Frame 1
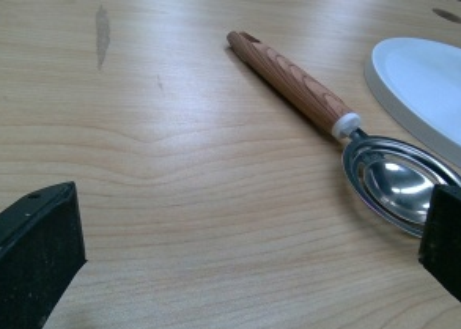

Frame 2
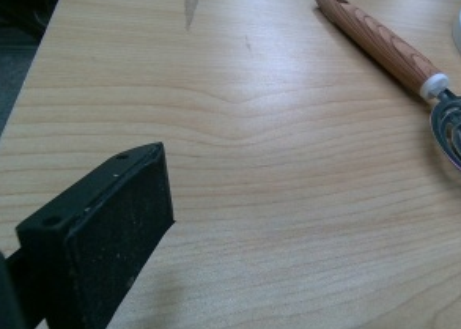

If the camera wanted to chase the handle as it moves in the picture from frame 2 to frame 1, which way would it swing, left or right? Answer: Left.
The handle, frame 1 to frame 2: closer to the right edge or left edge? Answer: Right edge.
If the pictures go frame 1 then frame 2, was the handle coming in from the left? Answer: Yes.
